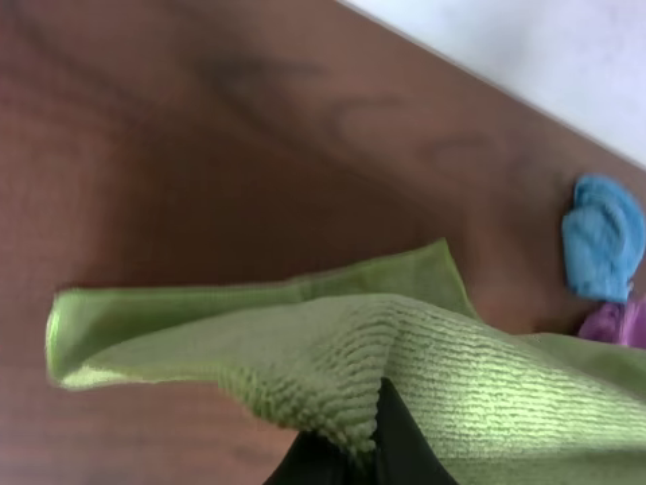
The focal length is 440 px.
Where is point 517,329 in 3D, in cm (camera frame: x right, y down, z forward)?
(20.5, 9.2, 44.7)

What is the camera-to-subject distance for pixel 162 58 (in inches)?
10.89

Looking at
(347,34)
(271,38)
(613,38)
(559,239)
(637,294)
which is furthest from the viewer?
(637,294)

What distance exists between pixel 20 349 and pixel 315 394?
0.694 ft

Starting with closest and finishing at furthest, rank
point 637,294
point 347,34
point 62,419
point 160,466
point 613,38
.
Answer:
point 62,419, point 160,466, point 347,34, point 613,38, point 637,294

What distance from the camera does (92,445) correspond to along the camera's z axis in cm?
23.6

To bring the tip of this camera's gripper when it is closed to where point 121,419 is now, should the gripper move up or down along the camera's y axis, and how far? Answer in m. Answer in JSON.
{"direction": "down", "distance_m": 0.063}

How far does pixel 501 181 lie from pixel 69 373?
415 millimetres

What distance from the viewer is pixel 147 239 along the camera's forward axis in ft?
0.857

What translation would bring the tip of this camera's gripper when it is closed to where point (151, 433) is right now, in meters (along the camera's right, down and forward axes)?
(-0.102, 0.074, 0.157)

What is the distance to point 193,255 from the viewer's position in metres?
0.274

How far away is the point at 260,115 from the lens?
0.309 meters

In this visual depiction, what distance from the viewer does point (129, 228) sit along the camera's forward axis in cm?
25.6

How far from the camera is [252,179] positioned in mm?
301

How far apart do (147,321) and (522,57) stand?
0.432 m

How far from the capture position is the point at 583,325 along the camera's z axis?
51.1cm

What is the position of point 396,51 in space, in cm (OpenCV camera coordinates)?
(6.7, -17.2, 39.0)

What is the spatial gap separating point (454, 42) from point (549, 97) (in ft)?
0.553

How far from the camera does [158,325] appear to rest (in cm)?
25.8

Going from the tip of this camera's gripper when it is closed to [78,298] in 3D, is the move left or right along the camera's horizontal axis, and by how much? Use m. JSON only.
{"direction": "left", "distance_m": 0.134}

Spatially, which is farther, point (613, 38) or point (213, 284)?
point (613, 38)

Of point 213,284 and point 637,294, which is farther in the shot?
point 637,294

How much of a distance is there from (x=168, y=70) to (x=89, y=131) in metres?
0.063

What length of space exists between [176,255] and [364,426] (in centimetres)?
22.2

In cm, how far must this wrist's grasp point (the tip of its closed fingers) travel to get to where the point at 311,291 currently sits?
22.0

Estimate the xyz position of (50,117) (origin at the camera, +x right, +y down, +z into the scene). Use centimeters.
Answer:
(-14.5, -6.6, 24.1)
